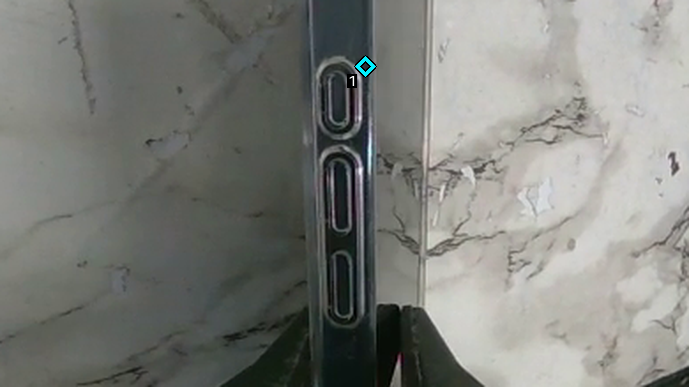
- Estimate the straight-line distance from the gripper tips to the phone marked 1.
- My estimate: 6.7 cm.
